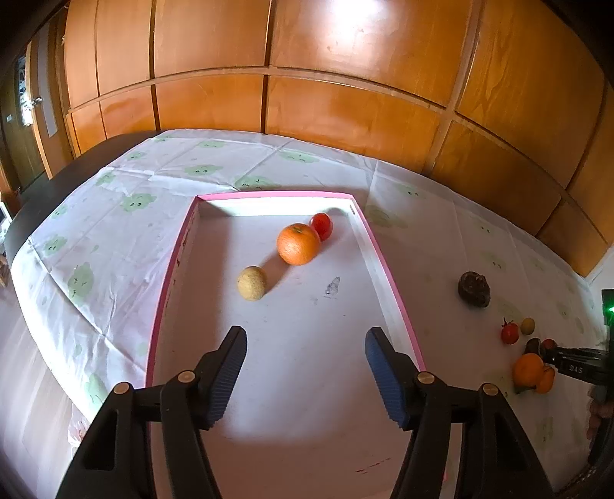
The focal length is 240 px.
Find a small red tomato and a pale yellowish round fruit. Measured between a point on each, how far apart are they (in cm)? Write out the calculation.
Small red tomato: pixel (321, 222), depth ≈ 23.9 cm
Pale yellowish round fruit: pixel (252, 279), depth ≈ 18.2 cm
Gap in the image plane ≈ 8.0 cm
Depth gap = 23.9 − 18.2 = 5.7 cm
Distance = √(gap in the image plane² + depth gap²) = √(8.0² + 5.7²) = 9.8 cm
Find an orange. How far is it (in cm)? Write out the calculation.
Position in the image: (297, 241)
Edges: (283, 259), (313, 228)
Size in the image = √((313 − 283)² + (259 − 228)²) = 43 px
Real size ≈ 3.8 cm
Distance from the camera = focal length × real size / size in the image = 240 × 3.8 / 43 = 21.2 cm
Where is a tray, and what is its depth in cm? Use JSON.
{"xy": [306, 427], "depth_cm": 13.5}
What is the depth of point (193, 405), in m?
0.06
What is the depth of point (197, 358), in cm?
15.6
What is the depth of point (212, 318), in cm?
17.9
